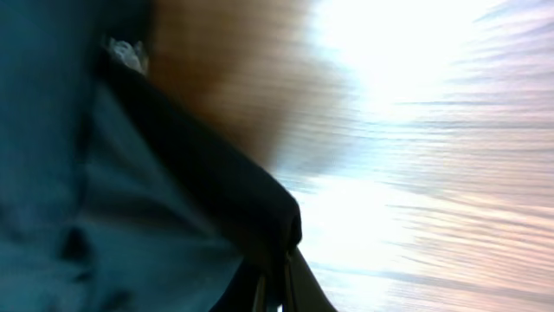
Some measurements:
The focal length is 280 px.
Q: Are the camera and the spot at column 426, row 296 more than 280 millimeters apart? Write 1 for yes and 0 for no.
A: 0
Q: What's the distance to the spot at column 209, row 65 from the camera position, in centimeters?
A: Approximately 15.4 centimeters.
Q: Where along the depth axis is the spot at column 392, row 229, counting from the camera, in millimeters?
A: Approximately 194 millimeters.
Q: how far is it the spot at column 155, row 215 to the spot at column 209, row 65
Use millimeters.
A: Approximately 99 millimeters.
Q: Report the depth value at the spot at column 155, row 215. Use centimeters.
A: Approximately 17.8 centimeters.
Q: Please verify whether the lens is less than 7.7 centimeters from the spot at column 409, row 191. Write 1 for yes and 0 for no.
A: 0
